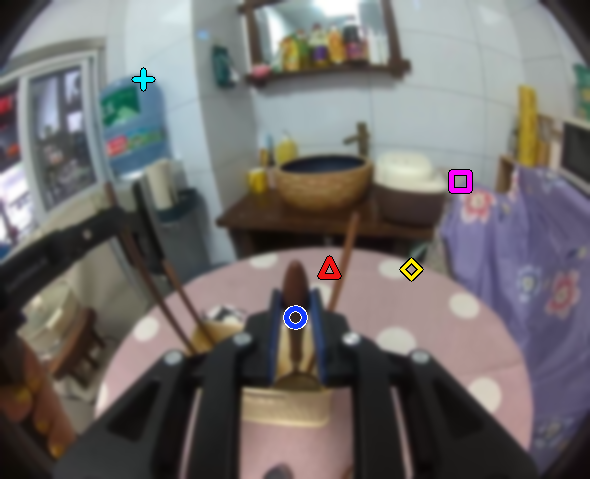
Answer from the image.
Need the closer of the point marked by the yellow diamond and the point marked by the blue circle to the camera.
the point marked by the blue circle
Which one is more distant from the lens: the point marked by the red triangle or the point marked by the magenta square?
the point marked by the magenta square
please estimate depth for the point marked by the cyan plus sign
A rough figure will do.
558 mm
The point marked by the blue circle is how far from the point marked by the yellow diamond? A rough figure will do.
445 mm
